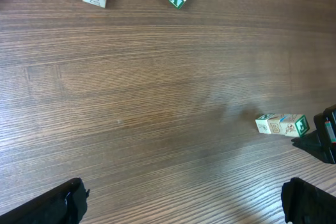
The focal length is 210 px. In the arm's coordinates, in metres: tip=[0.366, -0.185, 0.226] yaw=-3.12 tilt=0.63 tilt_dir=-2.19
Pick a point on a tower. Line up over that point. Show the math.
Tower: pixel (281, 125)
Where the gripper would land: (124, 142)
Offset right in the picture ≈ 0.260 m
Offset up in the picture ≈ 0.027 m
Picture right, in the arm's axes = (cos(yaw), sin(yaw)) = (cos(-3.12), sin(-3.12)) = (-1.000, -0.022)
Picture up, in the arm's axes = (-sin(yaw), cos(yaw)) = (0.022, -1.000)
Move = offset right · picture right + offset up · picture up = 0.260 · (-1.000, -0.022) + 0.027 · (0.022, -1.000) = (-0.259, -0.033) m
Goal = tip + move = (0.366, -0.185) + (-0.259, -0.033) = (0.107, -0.218) m
Distance to move = √((-0.259)² + (-0.033)²) = 0.261 m
Already lined up (within 0.02 m)? 0.261 ≥ 0.02, so no
